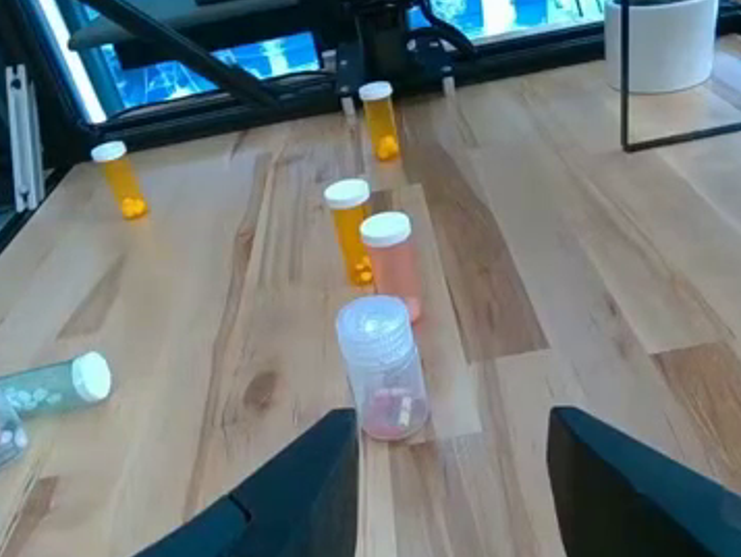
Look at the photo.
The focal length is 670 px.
the pink bottle near (385, 231) left-right relation to gripper ... Left
the pink bottle near (385, 231) distance along gripper axis ... 9.6 inches
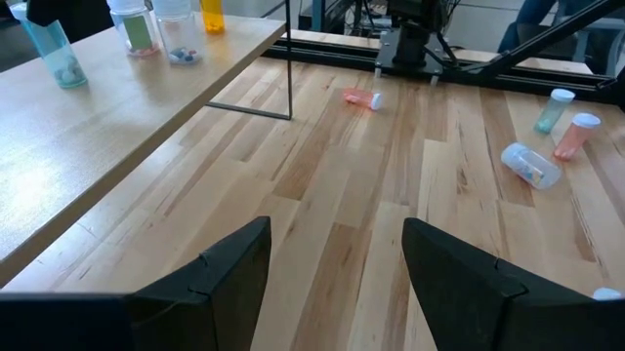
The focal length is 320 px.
the pink bottle near (587, 121) left-right relation to gripper ... Right
the pink bottle near (587, 121) distance along gripper axis ... 11.6 inches
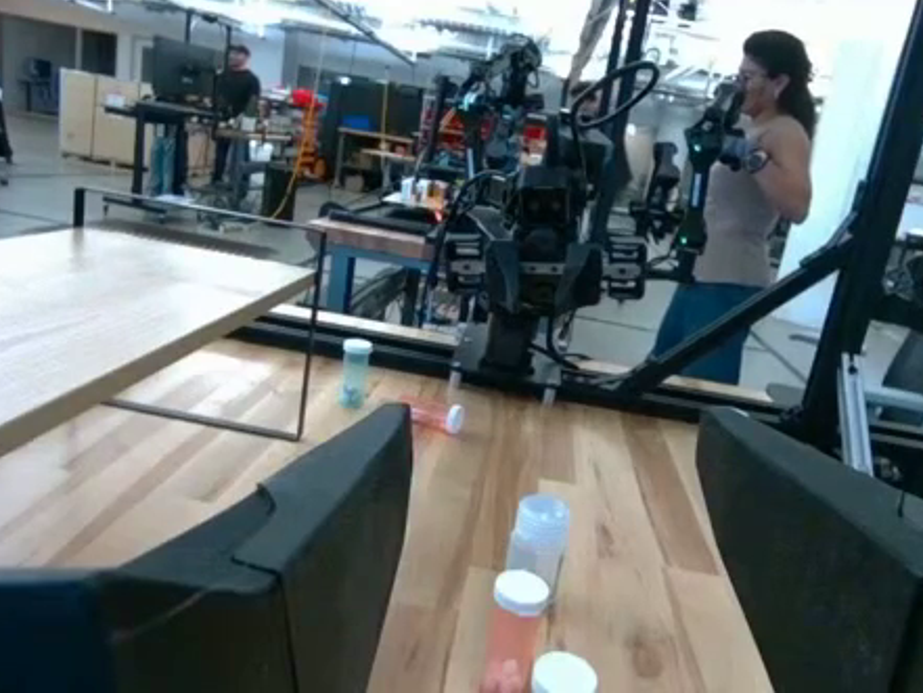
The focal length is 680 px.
the pink bottle near (518, 587) distance along gripper axis ... 6.5 inches
